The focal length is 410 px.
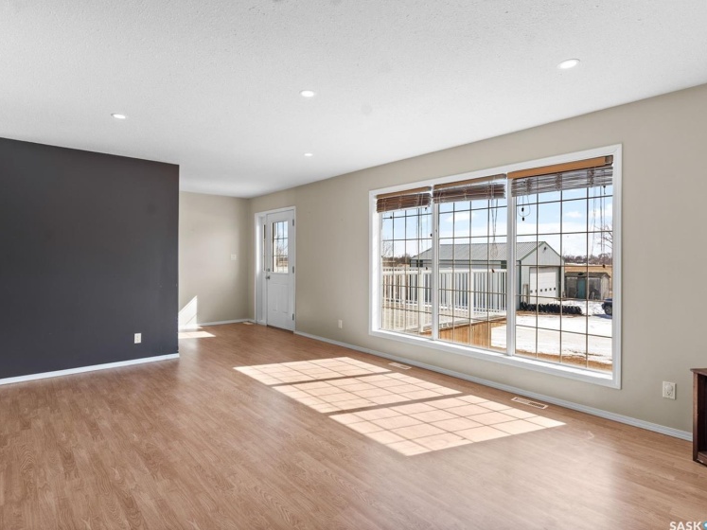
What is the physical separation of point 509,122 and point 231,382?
376 cm

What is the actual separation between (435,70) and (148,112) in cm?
241

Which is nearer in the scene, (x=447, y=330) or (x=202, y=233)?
(x=447, y=330)

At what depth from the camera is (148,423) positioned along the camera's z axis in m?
3.23

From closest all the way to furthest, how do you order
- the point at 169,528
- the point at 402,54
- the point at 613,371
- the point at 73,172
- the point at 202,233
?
the point at 169,528, the point at 402,54, the point at 613,371, the point at 73,172, the point at 202,233

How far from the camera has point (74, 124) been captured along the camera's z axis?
12.4ft

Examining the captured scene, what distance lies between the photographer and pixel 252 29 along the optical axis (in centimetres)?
226

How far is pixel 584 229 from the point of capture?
366 cm

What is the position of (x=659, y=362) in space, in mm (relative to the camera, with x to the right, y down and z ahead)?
(2315, 736, 3161)

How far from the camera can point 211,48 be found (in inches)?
96.4

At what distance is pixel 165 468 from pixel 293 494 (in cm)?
88

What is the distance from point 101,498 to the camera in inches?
86.7

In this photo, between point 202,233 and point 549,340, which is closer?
point 549,340

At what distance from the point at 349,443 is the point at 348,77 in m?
2.56

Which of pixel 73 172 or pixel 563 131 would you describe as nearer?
pixel 563 131

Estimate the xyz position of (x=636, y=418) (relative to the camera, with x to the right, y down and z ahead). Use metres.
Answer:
(2.21, 1.20, 3.26)

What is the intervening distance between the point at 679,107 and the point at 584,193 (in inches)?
34.3

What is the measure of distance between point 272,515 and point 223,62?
2.66 m

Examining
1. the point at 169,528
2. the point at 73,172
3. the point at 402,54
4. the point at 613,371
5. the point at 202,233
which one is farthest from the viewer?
the point at 202,233

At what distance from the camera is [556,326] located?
12.8 ft

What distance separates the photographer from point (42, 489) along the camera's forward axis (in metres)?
2.28

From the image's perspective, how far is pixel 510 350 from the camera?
4.18 m

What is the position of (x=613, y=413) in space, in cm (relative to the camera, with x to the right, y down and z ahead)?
(212, 121, 339)
